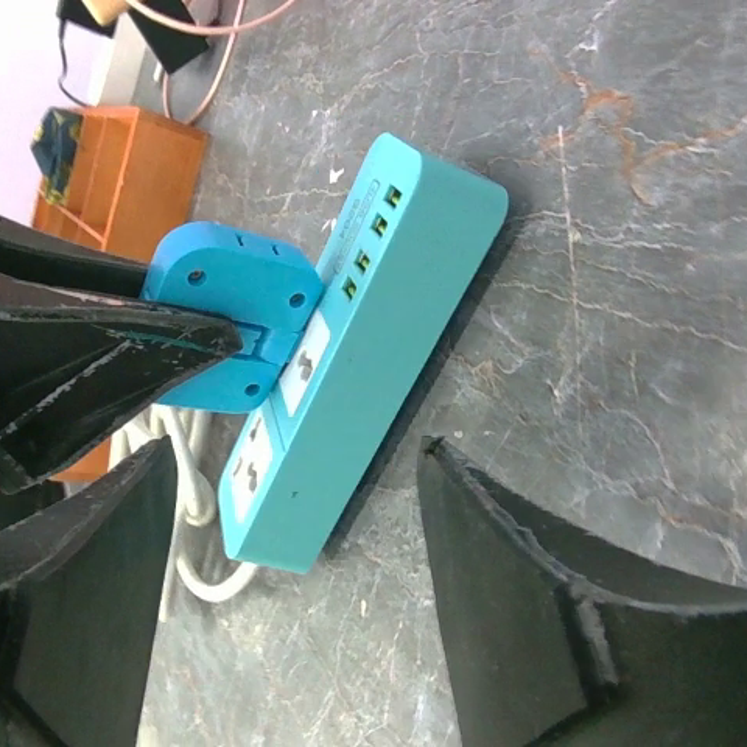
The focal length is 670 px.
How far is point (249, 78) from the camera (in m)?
0.401
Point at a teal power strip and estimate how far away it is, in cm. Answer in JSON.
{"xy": [424, 213], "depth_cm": 19.7}
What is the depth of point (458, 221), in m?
0.200
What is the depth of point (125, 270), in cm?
21.6
